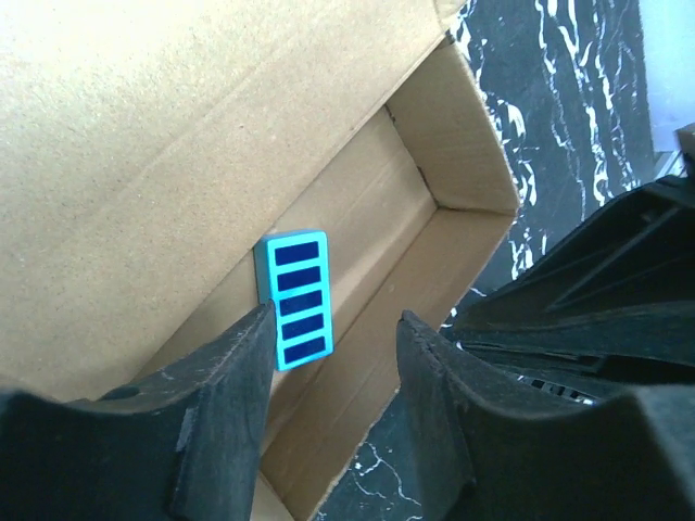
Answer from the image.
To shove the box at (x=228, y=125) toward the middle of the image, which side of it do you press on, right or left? Left.
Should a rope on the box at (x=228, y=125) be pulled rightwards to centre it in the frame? Yes.
